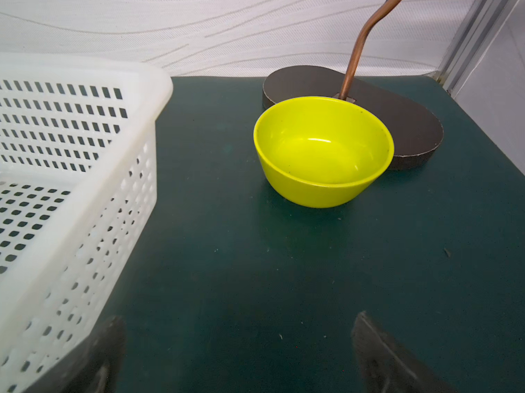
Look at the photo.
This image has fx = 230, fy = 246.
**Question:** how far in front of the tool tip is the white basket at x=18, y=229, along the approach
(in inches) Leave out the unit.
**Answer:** 4.6

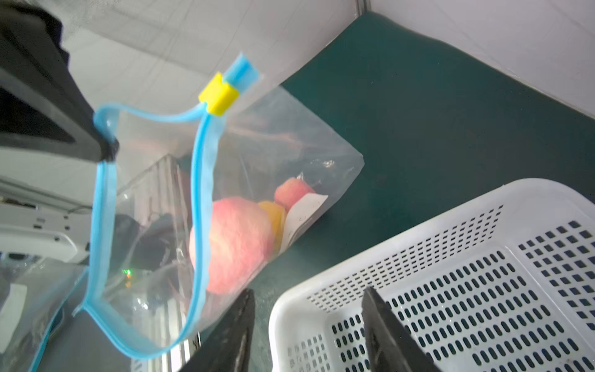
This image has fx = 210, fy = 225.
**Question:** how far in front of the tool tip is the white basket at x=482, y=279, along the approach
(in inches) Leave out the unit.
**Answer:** 5.4

